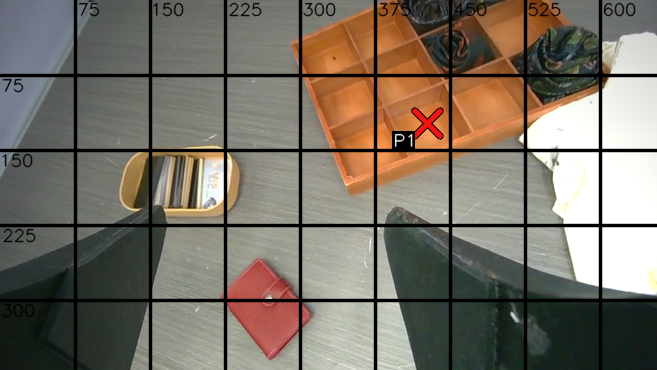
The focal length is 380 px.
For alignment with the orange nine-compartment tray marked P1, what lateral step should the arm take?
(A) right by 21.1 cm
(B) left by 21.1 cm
(A)

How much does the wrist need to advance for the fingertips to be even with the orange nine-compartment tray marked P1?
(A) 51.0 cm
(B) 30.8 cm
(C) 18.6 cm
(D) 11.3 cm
(B)

